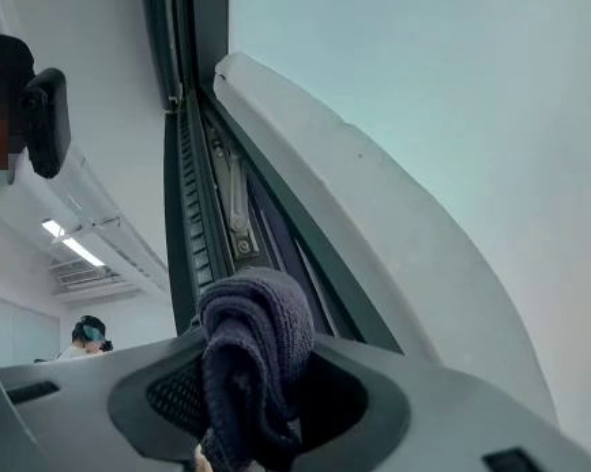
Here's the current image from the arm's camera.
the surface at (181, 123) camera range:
27.0 centimetres.
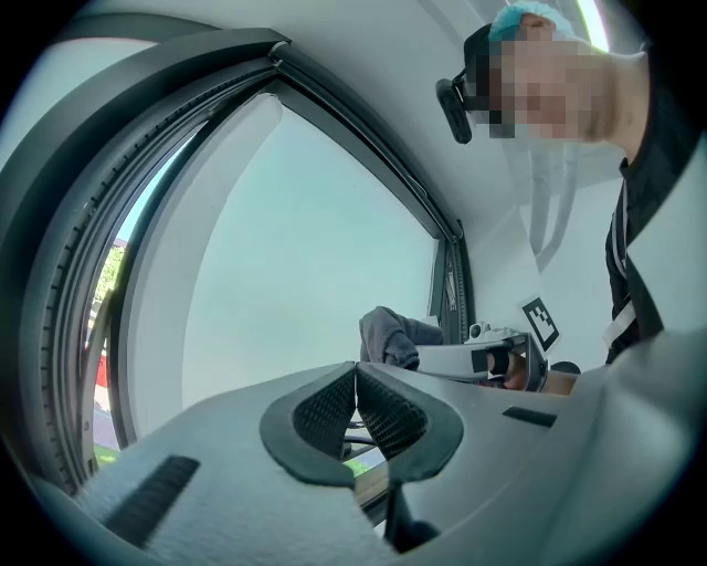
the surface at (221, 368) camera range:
20.7 centimetres.
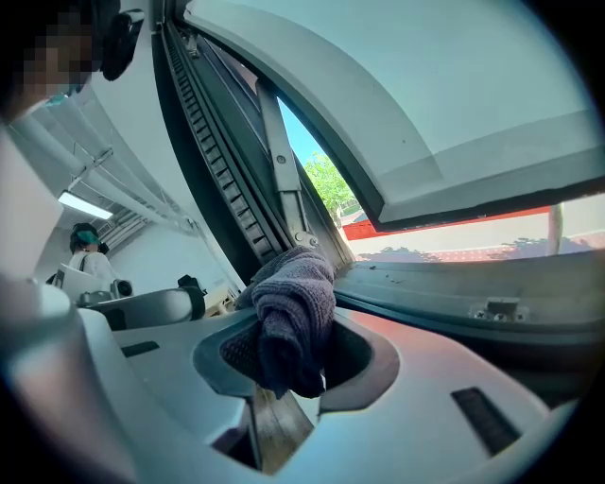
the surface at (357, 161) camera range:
18.3 centimetres.
